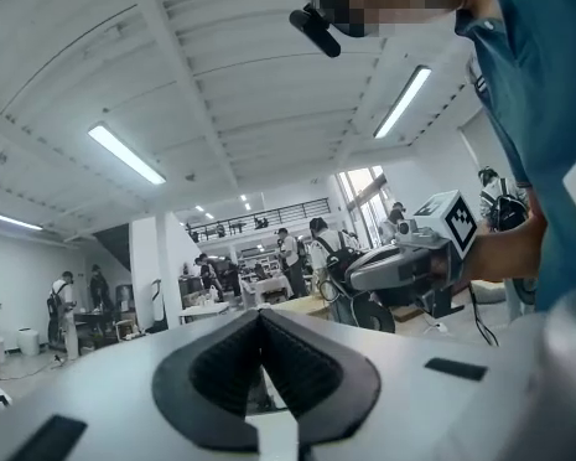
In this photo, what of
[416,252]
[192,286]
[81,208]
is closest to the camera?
[416,252]

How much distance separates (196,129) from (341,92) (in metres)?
1.778

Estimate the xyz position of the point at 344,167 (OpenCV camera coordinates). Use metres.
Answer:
(1.129, -1.191, 3.500)

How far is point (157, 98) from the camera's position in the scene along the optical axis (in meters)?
1.223

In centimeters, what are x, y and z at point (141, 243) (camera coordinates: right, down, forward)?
(-310.8, 33.8, 326.0)

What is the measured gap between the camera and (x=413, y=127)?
2994mm

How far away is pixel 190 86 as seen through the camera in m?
1.137

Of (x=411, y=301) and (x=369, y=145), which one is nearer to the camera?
(x=411, y=301)

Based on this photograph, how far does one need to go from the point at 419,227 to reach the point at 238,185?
129.30 inches

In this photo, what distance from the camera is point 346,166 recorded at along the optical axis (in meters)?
3.486

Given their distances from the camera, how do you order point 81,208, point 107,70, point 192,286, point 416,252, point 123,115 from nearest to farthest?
point 416,252 → point 107,70 → point 123,115 → point 81,208 → point 192,286

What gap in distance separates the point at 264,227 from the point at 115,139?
4565mm

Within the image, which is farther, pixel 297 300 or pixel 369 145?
pixel 369 145

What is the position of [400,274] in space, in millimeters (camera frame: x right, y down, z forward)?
(132, 52, 207)

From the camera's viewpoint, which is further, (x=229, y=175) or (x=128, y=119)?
(x=229, y=175)

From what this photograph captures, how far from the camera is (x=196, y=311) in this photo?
8.356 ft

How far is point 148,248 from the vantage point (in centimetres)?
339.6

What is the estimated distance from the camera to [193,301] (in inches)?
126.86

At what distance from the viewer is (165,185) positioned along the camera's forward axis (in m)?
2.713

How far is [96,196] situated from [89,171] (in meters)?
0.723

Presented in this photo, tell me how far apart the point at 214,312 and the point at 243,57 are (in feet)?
10.010

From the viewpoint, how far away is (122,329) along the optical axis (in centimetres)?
235.5

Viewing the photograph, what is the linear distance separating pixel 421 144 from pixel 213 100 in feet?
13.504
